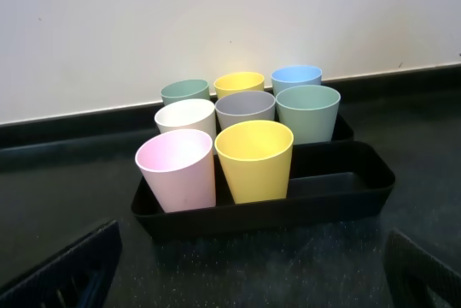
1. Putting the yellow cup near (253, 144) and the pink cup near (173, 156) in a lunchbox without changing their sideways order in the image, on which side does the pink cup near (173, 156) end up: right or left?
left
2. After turning the printed photo 360 degrees, which side of the mint cup near (306, 103) is the pink cup near (173, 156) on, left or right?
left
3. With x increasing rightward, is the step dx from the mint cup near (306, 103) to the image centre positive?
no
4. Pulling the black tray near (342, 178) to centre it in the picture: is the trailing edge its right or left side?
right
